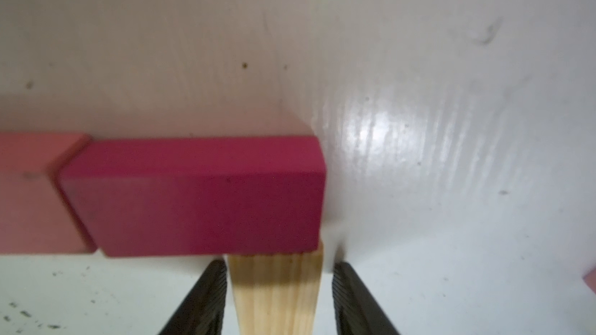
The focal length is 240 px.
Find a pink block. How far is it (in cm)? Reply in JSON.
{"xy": [0, 192], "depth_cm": 5.3}
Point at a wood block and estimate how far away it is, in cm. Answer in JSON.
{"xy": [275, 299], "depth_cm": 8.1}
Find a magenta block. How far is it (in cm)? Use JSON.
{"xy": [198, 195], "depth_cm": 5.6}
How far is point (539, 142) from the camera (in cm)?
7.0
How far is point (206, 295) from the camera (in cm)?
7.4
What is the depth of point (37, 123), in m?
0.062
